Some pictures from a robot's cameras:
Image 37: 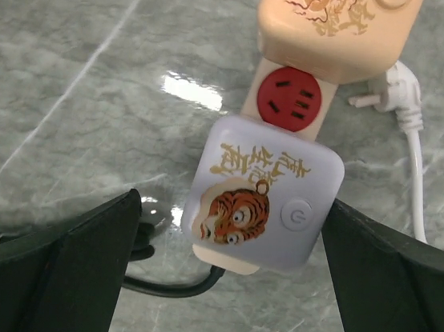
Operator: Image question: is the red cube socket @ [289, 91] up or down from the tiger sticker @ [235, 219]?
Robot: up
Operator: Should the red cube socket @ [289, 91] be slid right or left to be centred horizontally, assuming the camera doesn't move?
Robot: left
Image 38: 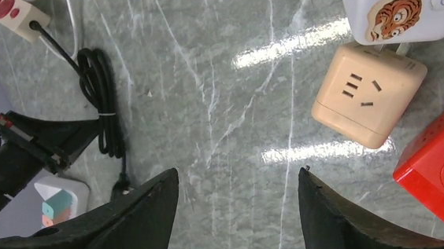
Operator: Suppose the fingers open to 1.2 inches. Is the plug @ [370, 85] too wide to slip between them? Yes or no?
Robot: yes
